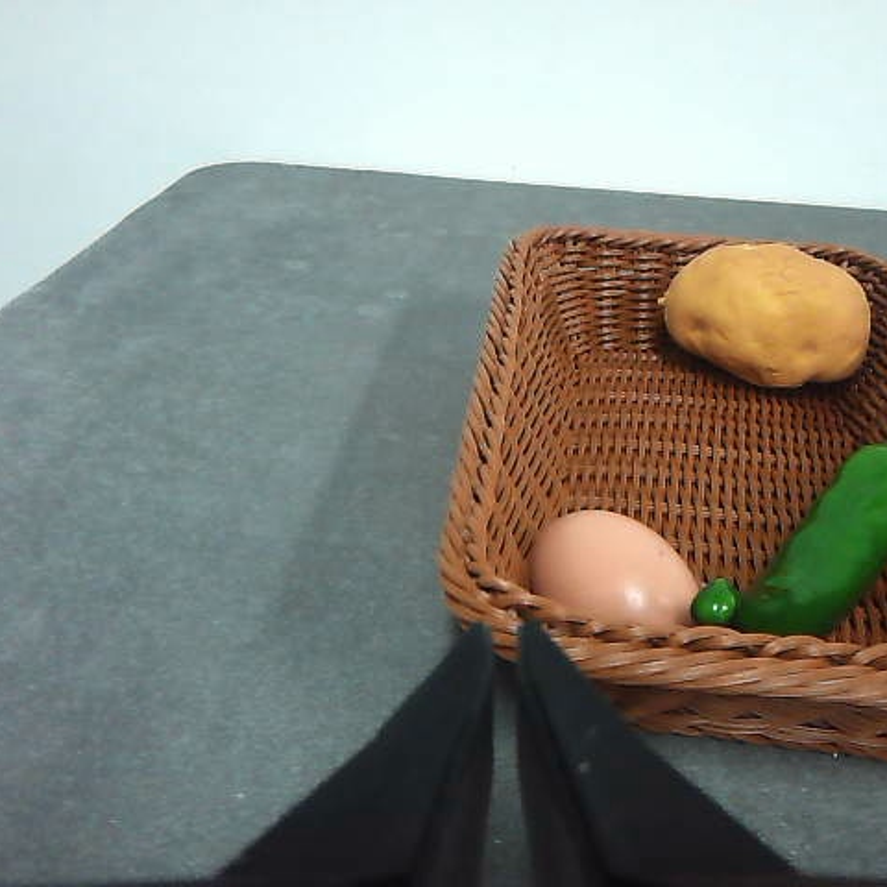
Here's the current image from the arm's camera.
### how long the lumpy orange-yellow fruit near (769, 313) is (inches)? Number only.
3.6

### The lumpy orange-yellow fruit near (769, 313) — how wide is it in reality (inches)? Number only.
2.5

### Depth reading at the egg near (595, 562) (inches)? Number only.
9.6

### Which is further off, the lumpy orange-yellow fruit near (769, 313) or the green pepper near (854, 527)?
lumpy orange-yellow fruit

